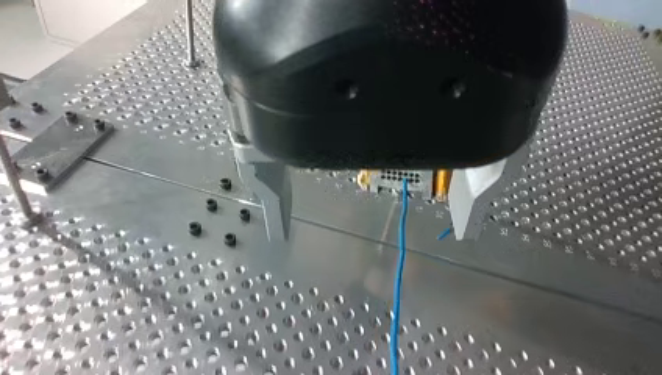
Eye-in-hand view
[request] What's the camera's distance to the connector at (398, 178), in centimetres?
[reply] 45.5 cm.
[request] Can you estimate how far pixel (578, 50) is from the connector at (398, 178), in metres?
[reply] 0.521 m.
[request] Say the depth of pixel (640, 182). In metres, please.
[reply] 0.533 m.
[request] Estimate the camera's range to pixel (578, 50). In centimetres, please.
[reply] 78.3 cm.
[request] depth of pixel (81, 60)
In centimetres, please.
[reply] 55.3 cm.
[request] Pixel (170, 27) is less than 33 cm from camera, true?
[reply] No.
